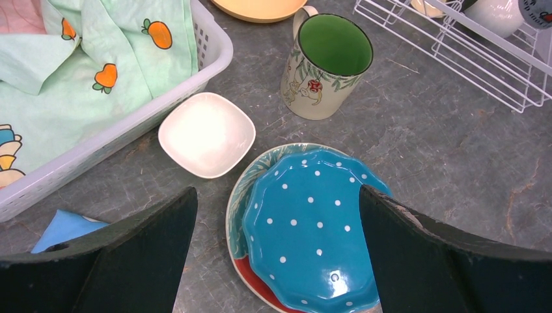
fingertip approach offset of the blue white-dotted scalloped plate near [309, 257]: 3.8 cm
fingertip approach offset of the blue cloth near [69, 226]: 5.5 cm
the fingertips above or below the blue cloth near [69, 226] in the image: above
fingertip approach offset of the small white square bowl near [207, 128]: 18.2 cm
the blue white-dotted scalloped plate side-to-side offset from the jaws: right by 3.6 cm
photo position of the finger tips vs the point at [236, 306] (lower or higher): higher
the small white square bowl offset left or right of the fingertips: left by 9.1 cm
